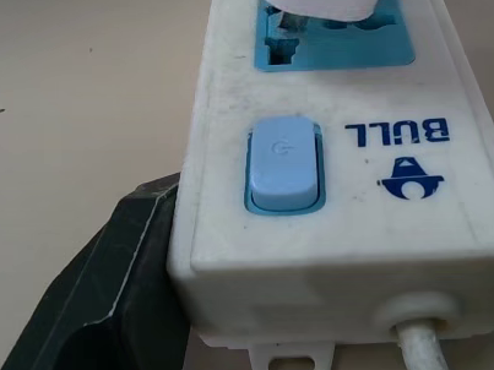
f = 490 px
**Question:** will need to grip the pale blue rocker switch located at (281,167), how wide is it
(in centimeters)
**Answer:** Approx. 1.2 centimeters.

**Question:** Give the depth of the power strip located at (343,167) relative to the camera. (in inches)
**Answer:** Approx. 3.1 inches.

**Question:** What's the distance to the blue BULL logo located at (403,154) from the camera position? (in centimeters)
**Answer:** Approx. 7.9 centimeters.

